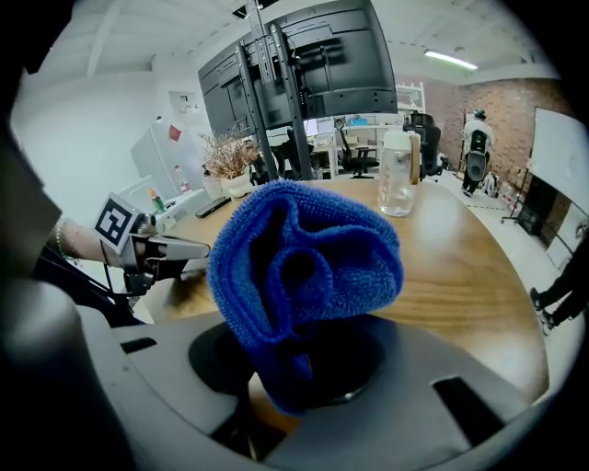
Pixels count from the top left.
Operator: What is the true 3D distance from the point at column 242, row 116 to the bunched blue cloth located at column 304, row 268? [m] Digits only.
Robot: 1.010
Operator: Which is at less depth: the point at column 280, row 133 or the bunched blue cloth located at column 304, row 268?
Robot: bunched blue cloth located at column 304, row 268
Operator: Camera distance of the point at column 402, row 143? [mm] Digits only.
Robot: 168
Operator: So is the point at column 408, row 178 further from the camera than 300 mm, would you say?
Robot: No.
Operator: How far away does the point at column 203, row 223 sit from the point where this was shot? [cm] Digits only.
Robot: 42.6
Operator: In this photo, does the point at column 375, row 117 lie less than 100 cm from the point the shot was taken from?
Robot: No.
